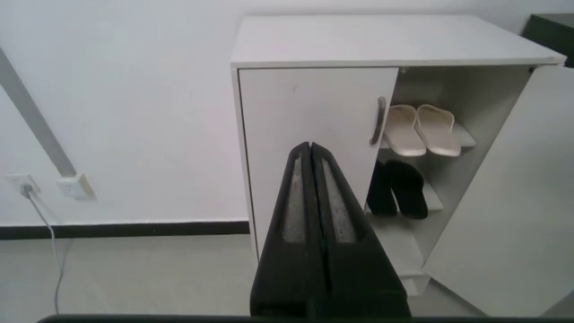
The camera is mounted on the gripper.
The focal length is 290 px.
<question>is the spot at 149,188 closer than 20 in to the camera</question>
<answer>no</answer>
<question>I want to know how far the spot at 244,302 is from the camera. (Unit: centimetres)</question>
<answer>~80 cm</answer>
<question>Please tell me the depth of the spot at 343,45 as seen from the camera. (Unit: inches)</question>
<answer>~16 in</answer>
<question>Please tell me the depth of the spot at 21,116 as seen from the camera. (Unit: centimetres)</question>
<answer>~65 cm</answer>
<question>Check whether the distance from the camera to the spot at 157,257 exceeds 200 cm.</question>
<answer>no</answer>
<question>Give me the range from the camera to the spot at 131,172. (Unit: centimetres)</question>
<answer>~79 cm</answer>
